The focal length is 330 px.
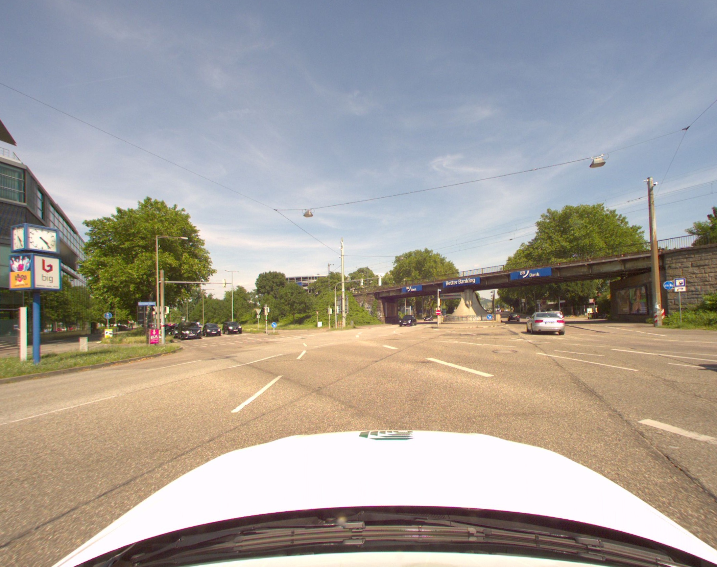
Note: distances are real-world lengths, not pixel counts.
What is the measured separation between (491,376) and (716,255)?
103 ft

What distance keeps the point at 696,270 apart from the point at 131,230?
52.6 metres

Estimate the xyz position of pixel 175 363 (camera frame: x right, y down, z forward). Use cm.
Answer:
(-664, 293, 1235)

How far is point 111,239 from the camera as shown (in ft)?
120

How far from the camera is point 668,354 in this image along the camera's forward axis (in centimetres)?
882

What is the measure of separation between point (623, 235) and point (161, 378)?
75.6 metres

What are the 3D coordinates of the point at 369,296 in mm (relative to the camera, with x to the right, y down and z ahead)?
(2435, 2819, 65387)

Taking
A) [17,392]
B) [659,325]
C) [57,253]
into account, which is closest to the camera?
[17,392]

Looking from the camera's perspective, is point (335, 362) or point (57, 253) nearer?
point (335, 362)

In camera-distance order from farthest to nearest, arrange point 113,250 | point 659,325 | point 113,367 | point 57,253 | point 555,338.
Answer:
point 113,250 > point 659,325 > point 555,338 > point 57,253 > point 113,367

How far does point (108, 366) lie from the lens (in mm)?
13436

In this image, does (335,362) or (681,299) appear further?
(681,299)

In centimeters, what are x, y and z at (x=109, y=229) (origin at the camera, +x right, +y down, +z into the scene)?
(-2671, -554, 3801)

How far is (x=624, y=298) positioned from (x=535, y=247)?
39770 mm

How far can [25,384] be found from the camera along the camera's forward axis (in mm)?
9980

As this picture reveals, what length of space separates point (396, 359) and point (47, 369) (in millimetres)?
12003

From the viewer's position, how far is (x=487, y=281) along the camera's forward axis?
4322 centimetres

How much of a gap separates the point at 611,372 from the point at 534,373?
1.58 meters

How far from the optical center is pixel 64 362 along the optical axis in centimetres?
1334

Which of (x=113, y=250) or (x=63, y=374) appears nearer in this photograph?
(x=63, y=374)

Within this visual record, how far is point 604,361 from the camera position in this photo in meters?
7.76

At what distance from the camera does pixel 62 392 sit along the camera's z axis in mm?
7871

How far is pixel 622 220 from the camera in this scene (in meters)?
66.6
